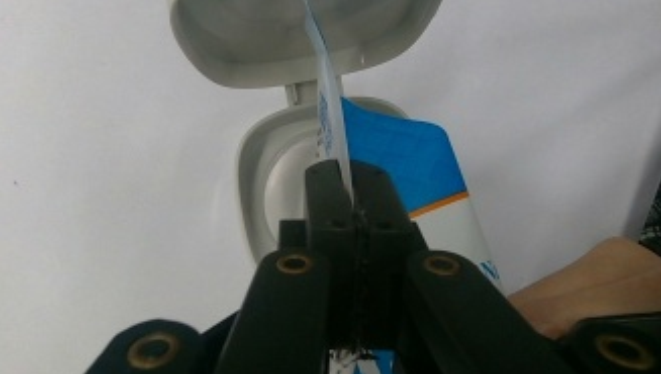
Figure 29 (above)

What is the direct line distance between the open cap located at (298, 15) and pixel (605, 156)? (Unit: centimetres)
About 23.3 cm, straight-line.

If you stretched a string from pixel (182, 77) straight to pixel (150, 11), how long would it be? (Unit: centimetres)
4.8 cm or so.

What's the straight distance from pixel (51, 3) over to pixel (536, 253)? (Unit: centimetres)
My estimate is 34.2 cm.

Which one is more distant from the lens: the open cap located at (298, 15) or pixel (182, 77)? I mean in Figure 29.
The more distant is pixel (182, 77).

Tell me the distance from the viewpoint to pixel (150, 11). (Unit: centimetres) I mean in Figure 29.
Roughly 27.7 cm from the viewpoint.

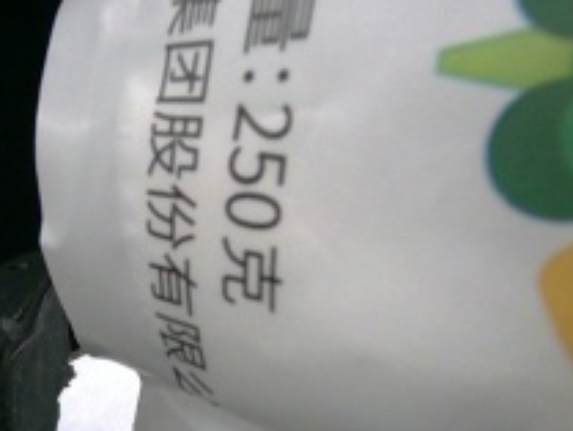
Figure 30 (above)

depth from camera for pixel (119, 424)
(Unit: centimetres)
It's about 30.7 cm away.

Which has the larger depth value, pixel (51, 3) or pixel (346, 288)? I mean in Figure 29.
Pixel (51, 3), I'd say.

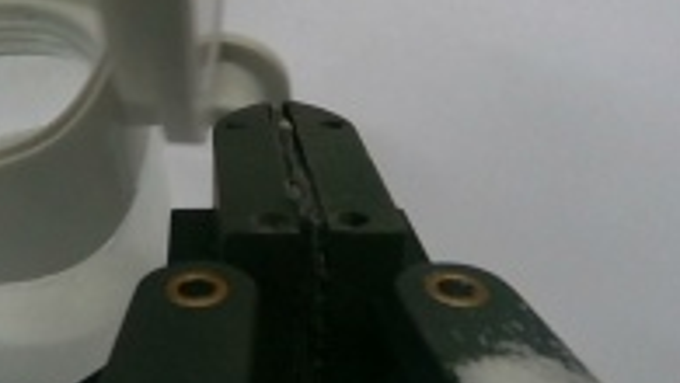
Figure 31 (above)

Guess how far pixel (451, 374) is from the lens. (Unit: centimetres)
Roughly 6.4 cm.

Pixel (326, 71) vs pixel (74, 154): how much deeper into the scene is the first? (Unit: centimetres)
Estimated 15.4 cm.

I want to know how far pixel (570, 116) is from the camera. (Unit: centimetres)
27.4 cm.

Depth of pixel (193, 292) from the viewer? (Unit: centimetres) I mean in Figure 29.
It's 26.2 cm away.

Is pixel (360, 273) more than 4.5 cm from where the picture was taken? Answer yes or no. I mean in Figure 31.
yes

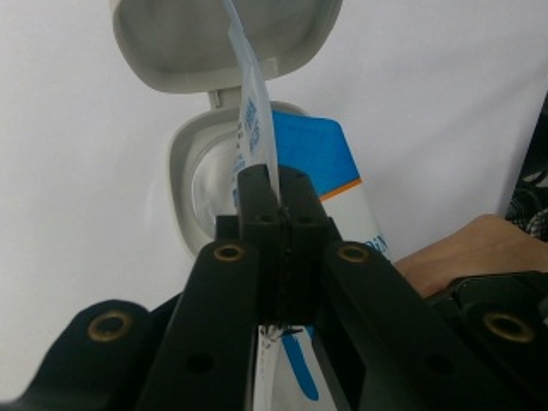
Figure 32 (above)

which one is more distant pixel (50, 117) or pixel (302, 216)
I'd go with pixel (50, 117).

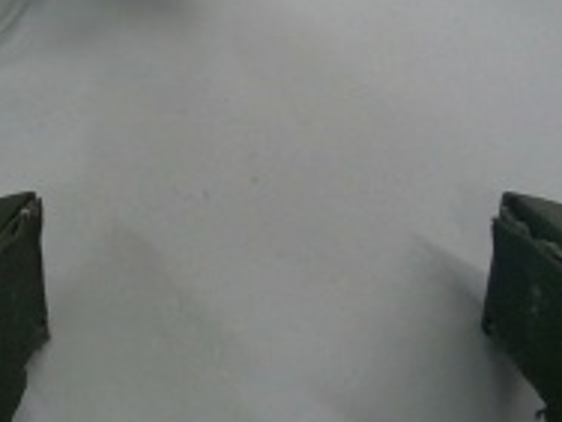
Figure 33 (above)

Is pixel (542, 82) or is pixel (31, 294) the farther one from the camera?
Pixel (542, 82), by depth.

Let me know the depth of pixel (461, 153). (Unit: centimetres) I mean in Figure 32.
Close to 29.0 cm.

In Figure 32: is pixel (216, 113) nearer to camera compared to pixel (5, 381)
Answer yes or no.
yes

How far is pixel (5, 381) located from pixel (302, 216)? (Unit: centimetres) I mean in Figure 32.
About 27.3 cm.

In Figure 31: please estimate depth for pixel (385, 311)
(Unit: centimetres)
Maybe 7.7 cm.

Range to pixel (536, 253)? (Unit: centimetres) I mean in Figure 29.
That's 27.1 cm.

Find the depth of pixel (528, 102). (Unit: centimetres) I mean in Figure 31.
It's 27.7 cm away.

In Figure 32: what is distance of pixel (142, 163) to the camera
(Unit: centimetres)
26.3 cm or so.

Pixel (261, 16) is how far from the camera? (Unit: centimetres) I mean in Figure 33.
Approximately 13.8 cm.

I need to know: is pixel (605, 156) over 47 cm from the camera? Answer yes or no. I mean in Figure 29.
no

